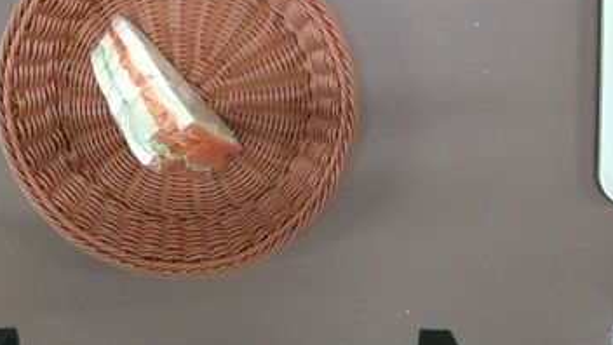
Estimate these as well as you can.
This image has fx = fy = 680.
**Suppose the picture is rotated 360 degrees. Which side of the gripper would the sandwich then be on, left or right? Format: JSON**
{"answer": "left"}

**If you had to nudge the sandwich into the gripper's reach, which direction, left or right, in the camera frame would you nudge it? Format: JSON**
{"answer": "right"}

